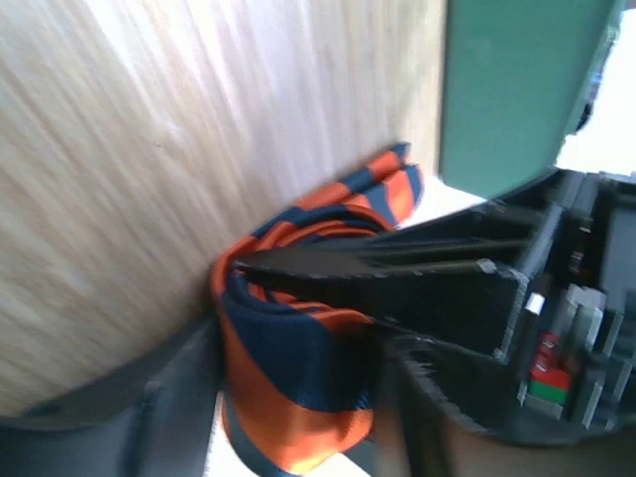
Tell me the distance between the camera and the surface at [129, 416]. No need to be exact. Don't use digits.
Seven centimetres

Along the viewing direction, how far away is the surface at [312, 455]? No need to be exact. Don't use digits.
Thirteen centimetres

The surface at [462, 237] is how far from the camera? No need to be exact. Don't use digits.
Seventeen centimetres

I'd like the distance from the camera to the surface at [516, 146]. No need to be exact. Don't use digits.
Thirty-five centimetres

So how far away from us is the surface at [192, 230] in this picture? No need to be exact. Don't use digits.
Thirteen centimetres

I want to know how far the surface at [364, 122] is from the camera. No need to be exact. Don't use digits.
Twenty-two centimetres

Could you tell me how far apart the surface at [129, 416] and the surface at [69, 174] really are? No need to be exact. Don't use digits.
Four centimetres

